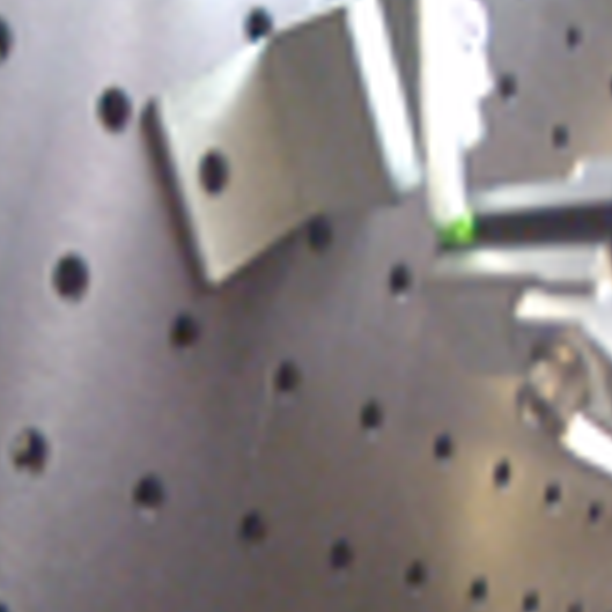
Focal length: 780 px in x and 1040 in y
farther of the point at <195, 519> and the point at <512, 364>: the point at <195, 519>
greater camera distance (the point at <394, 512>, the point at <92, 121>): the point at <394, 512>
the point at <224, 578> camera distance: 6.1 inches
the point at <195, 364> z distance from camera: 5.9 inches
true distance the point at <195, 364> to the point at <394, 512>: 2.4 inches
depth to the point at <40, 158>: 5.1 inches
